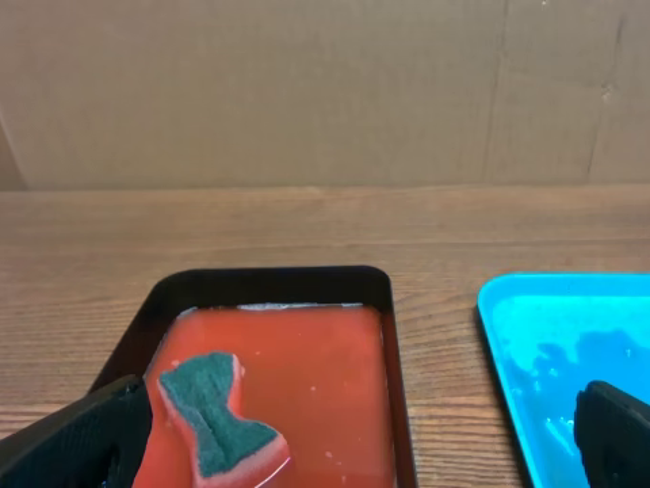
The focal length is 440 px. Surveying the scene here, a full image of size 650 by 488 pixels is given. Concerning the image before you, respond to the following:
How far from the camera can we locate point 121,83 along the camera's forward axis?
1.930 feet

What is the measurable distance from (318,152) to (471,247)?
257 millimetres

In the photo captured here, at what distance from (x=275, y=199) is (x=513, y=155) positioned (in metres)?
0.331

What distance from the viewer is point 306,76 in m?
0.563

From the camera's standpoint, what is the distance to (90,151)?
25.08 inches

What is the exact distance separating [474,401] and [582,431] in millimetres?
215

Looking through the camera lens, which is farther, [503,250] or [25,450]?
[503,250]

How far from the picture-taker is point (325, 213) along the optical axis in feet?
1.805

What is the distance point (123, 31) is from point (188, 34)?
79 millimetres

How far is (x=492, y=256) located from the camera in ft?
1.442

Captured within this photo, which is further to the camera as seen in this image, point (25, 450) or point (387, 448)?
point (387, 448)

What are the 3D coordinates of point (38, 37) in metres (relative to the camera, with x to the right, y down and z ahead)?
(-0.350, -0.254, 0.571)

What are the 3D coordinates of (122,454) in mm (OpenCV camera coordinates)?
(-39, 41, 89)

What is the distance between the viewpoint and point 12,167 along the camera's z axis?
2.163 ft

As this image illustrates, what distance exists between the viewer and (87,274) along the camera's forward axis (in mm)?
460

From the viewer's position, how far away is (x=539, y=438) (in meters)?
0.256

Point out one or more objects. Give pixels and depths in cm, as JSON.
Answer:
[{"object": "cardboard wall", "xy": [337, 82], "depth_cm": 56.2}]

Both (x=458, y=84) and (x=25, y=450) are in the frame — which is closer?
(x=25, y=450)
